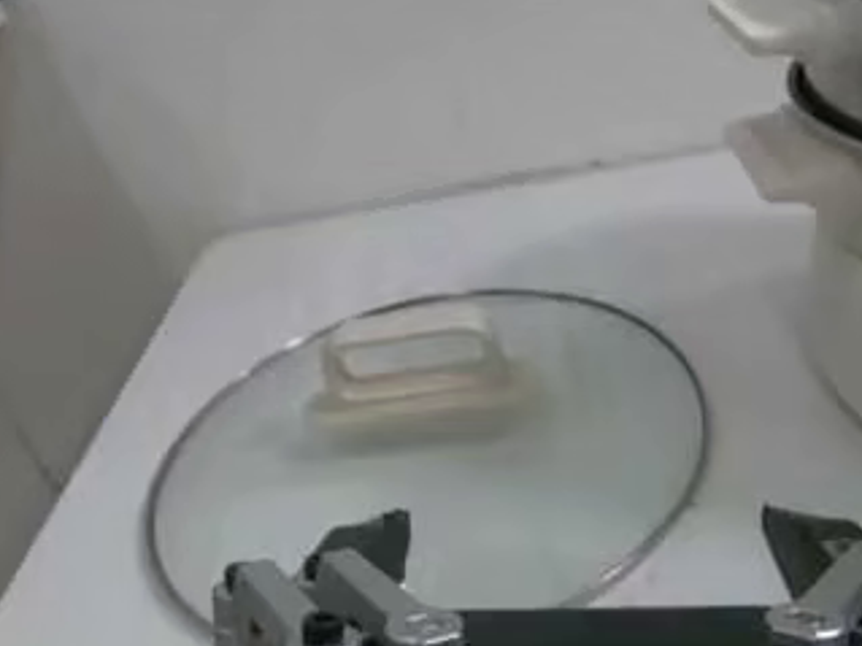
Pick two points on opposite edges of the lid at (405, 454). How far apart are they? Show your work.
Actual size ~ 28.4 cm
Edge pixels: (160, 468), (707, 437)
Size in pixels = sqrt((707 - 160)**2 + (468 - 437)**2) = 548 px
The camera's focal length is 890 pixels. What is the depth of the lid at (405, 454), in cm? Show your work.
Depth = focal length * actual size / size in pixels = 890 * 28.4 / 548 = 46.1 cm
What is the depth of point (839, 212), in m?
0.353
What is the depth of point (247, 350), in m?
0.574
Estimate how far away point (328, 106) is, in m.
0.719
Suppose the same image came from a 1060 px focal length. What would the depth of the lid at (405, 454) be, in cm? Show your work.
Depth = focal length * actual size / size in pixels = 1060 * 28.4 / 548 = 54.9 cm
